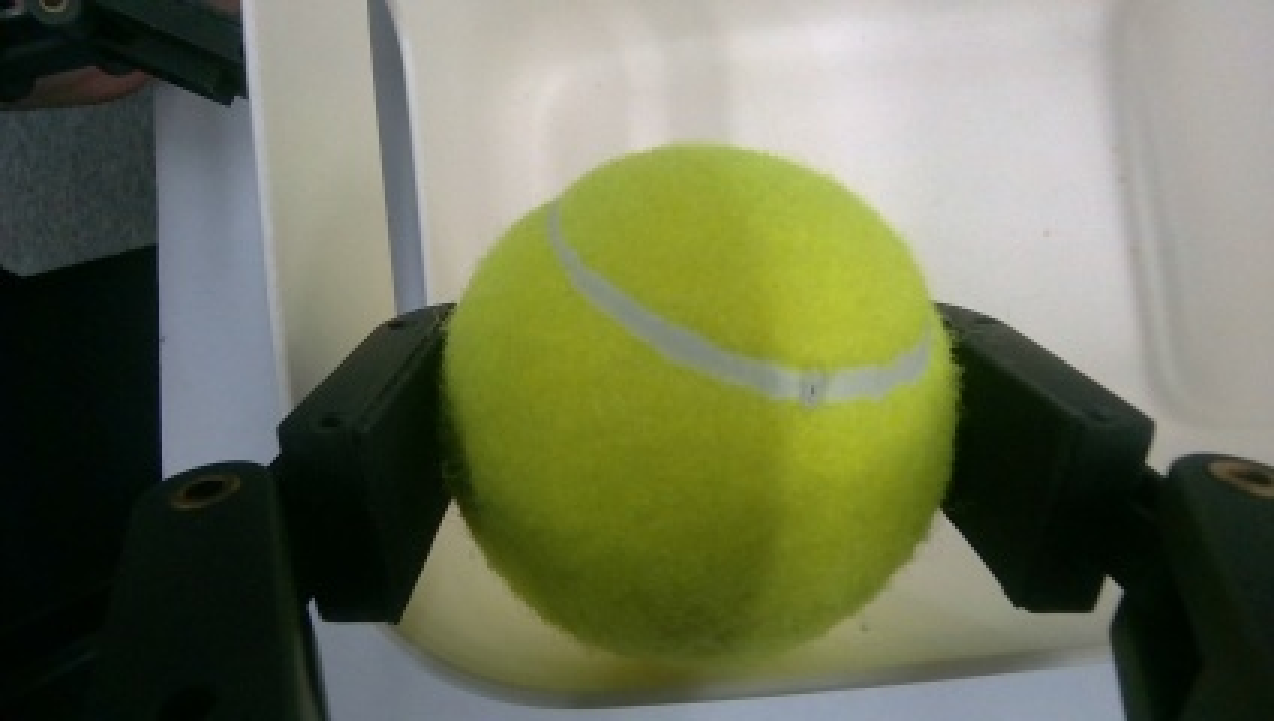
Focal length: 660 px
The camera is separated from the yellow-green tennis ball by 6.7 cm.
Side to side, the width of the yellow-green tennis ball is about 6.3 cm.
